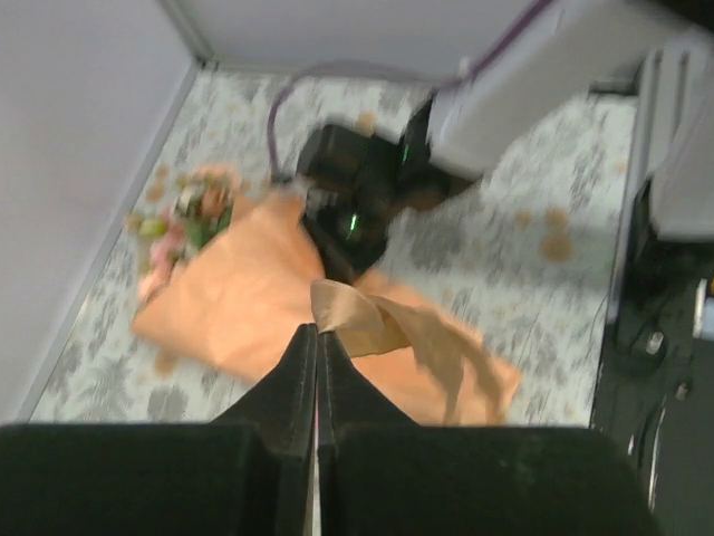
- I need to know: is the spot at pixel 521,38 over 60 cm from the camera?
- no
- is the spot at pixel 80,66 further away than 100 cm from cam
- no
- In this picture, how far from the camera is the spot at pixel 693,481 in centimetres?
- Close to 47.6 cm.
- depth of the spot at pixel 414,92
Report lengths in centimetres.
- It's about 73.5 cm away.
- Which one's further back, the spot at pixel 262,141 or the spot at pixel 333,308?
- The spot at pixel 262,141 is the more distant one.
